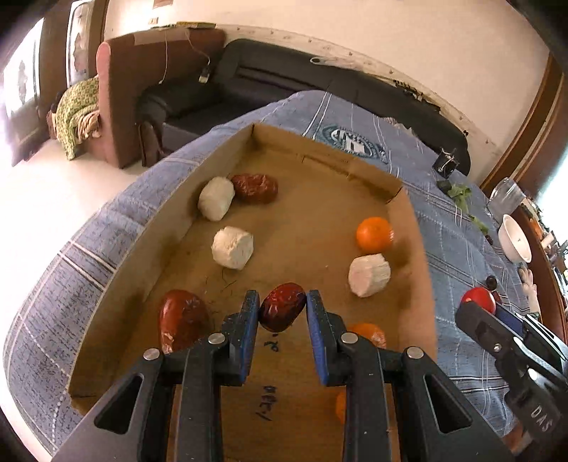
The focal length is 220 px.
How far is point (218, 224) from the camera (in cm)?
17.0
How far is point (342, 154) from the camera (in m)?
0.235
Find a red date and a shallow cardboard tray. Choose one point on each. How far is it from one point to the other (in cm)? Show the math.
Red date: pixel (283, 305), depth: about 10.8 cm
Shallow cardboard tray: pixel (304, 233), depth: about 18.8 cm
Difference across the image: about 4.3 cm
Depth difference = 18.8 - 10.8 = 8.0 cm
Distance = sqrt(difference across the image^2 + depth difference^2) = sqrt(4.3^2 + 8.0^2) = 9.1 cm
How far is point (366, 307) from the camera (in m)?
0.159
